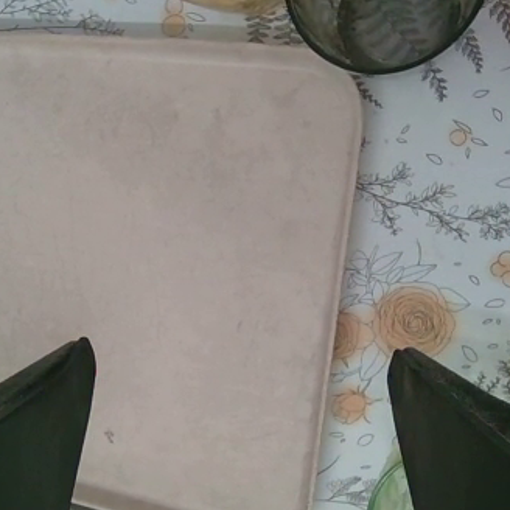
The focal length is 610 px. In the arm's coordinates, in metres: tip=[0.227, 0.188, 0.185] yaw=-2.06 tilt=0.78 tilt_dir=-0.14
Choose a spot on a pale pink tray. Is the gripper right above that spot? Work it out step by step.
Pale pink tray: pixel (136, 196)
Spot straight below the gripper: (355, 270)
Offset right in the picture ≈ -0.120 m
Offset up in the picture ≈ 0.037 m
Picture right, in the arm's axes = (cos(yaw), sin(yaw)) = (cos(-2.06), sin(-2.06)) = (-0.470, -0.883)
Picture up, in the arm's axes = (-sin(yaw), cos(yaw)) = (0.883, -0.470)
Move = offset right * picture right + offset up * picture up = -0.120 * (-0.470, -0.883) + 0.037 * (0.883, -0.470) = (0.089, 0.089) m
Target = tip + move = (0.227, 0.188) + (0.089, 0.089) = (0.316, 0.277) m
Distance to move = sqrt(0.089^2 + 0.089^2) = 0.126 m
Lined up (within 0.02 m)? 0.126 >= 0.02, so no
